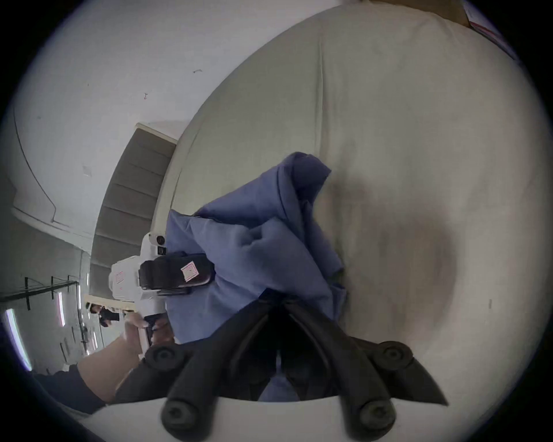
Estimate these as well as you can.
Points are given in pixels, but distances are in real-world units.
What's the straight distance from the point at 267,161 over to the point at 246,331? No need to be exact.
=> roughly 6 inches
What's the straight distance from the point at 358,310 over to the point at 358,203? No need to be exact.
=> roughly 3 inches
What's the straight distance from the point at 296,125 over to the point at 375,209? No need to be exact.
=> roughly 5 inches
